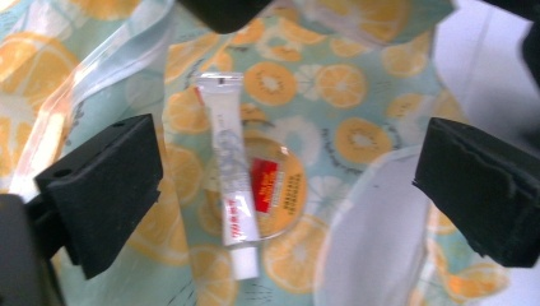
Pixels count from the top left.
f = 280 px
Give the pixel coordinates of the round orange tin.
(274, 191)
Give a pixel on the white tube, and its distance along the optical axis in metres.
(232, 185), 0.165 meters
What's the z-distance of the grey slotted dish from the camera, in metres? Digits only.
not in frame
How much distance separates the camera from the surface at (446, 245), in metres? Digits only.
0.203
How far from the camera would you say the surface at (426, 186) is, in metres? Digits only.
0.089
